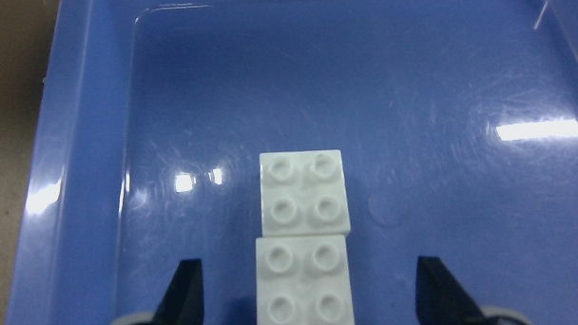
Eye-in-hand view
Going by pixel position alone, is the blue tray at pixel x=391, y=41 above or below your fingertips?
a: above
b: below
a
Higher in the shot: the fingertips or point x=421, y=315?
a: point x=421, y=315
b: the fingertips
b
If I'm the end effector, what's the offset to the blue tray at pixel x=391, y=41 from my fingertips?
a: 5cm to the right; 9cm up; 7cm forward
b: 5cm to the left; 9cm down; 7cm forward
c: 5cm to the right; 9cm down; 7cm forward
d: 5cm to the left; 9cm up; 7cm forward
a
